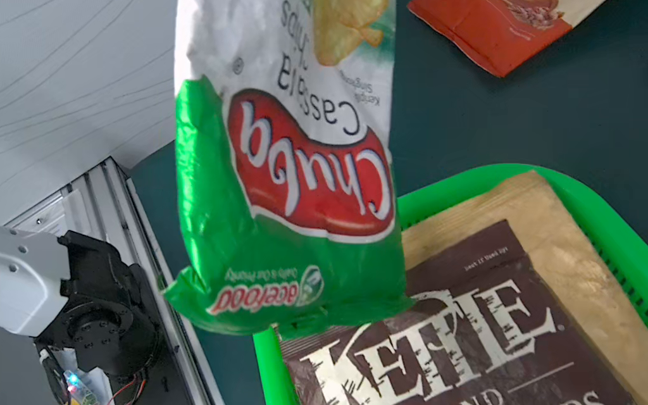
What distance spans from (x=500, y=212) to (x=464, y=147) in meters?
0.209

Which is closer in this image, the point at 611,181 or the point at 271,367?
the point at 271,367

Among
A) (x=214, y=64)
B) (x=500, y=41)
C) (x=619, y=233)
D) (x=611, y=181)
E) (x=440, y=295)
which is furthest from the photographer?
(x=500, y=41)

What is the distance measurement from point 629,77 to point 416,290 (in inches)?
15.97

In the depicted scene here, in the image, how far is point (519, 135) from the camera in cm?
51.8

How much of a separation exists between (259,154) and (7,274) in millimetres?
231

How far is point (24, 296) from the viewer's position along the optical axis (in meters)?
0.270

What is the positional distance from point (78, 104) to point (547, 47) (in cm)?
60.8

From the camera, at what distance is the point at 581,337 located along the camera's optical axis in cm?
26.9

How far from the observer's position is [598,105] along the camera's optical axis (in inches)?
20.56

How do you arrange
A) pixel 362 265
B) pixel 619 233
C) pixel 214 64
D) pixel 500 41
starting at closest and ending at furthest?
pixel 214 64 < pixel 362 265 < pixel 619 233 < pixel 500 41

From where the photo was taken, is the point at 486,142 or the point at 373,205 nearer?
the point at 373,205

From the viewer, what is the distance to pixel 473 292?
29.2cm

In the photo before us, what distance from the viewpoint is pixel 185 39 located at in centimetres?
13.1

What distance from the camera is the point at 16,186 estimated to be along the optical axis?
57.0cm

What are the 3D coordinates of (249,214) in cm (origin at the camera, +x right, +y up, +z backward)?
(-2.4, -0.4, -13.1)

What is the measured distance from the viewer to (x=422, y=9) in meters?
0.665

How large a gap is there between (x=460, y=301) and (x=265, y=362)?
0.453ft

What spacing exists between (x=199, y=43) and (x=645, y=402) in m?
0.290

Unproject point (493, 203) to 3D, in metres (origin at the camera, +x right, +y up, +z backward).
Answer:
(0.118, -0.001, -0.329)

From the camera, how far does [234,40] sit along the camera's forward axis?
0.136m

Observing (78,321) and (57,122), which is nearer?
(78,321)

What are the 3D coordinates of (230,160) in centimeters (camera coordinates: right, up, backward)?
(-2.9, 1.2, -12.8)
